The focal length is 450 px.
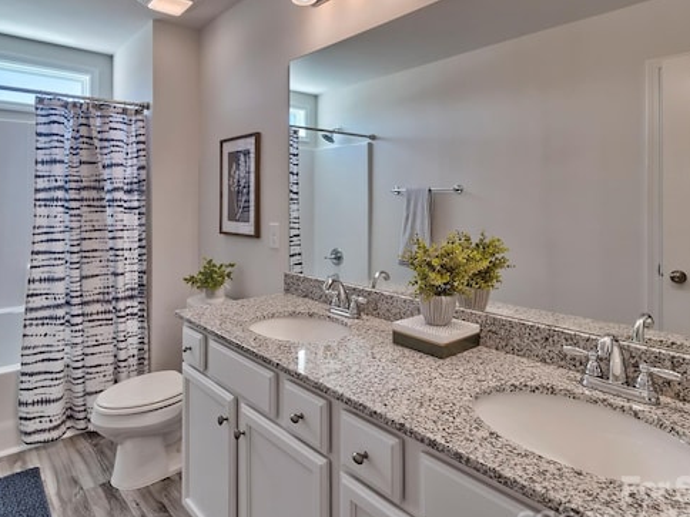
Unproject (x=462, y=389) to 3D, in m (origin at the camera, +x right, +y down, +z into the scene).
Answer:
(0.26, 0.29, 1.02)

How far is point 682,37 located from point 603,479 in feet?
3.12

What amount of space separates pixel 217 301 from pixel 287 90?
1.09 meters

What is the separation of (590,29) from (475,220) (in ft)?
1.84

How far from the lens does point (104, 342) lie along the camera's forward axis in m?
2.48

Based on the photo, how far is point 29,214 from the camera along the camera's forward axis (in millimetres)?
2761

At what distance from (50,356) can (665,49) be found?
9.17 feet

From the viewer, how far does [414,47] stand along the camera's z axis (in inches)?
61.2

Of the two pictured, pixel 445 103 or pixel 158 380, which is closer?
pixel 445 103

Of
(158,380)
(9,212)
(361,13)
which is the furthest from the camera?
(9,212)

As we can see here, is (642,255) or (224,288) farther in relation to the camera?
(224,288)

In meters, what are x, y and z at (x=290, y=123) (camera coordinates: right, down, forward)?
(-0.26, -0.62, 2.05)

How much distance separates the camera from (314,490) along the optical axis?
1092 mm

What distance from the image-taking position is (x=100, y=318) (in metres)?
2.46

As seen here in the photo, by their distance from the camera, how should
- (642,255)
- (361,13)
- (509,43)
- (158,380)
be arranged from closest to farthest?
(642,255) → (509,43) → (361,13) → (158,380)

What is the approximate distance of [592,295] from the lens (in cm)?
122

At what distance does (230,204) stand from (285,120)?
61 cm

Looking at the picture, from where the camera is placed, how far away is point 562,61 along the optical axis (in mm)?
1230

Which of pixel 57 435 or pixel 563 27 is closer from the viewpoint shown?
pixel 563 27

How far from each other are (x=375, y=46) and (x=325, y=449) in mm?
1381

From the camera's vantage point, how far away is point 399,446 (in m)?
0.89

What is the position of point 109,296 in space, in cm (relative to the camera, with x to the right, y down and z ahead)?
(-135, 22, 249)

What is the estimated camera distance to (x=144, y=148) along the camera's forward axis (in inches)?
101
